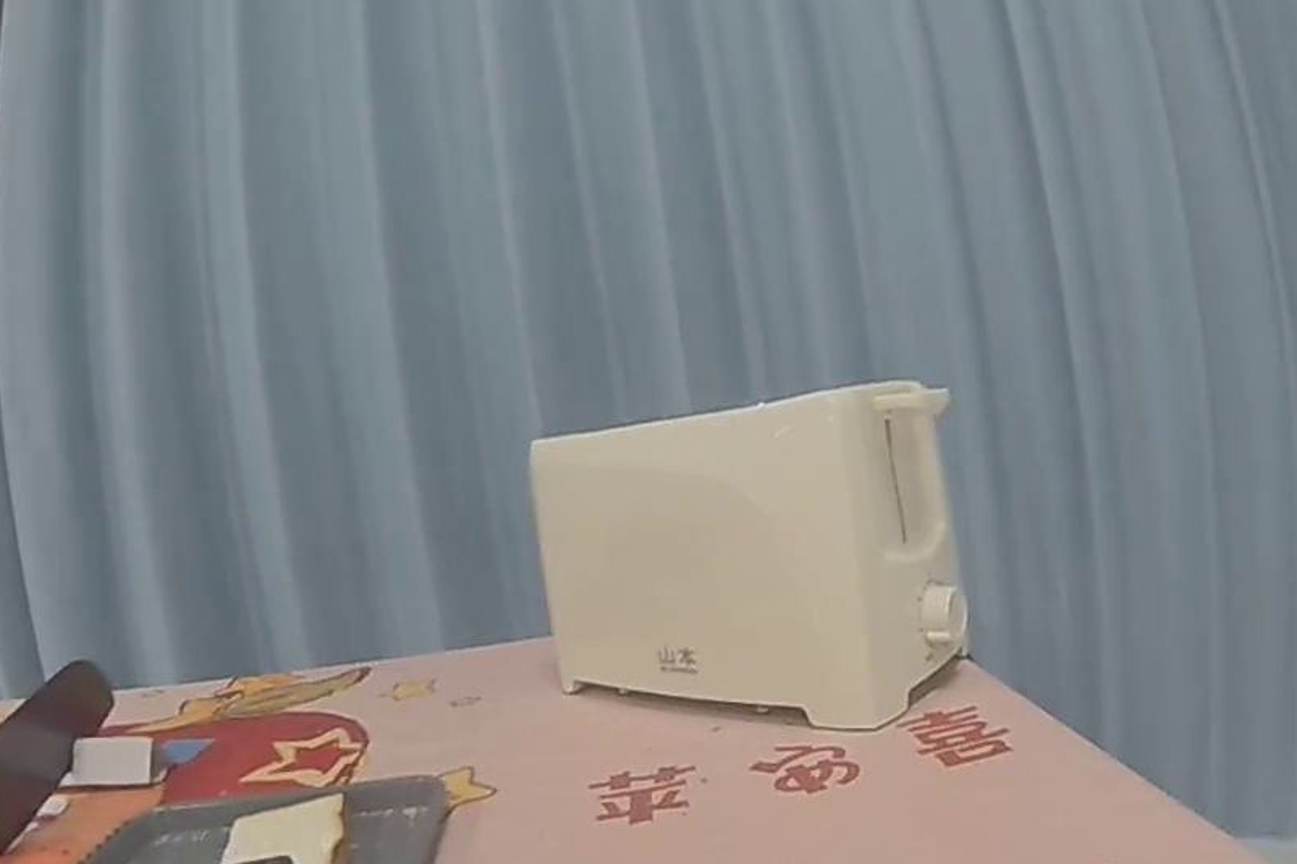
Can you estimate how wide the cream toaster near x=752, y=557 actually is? 5.8in
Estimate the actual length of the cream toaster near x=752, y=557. 9.4in
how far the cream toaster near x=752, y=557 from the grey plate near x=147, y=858 12.4in
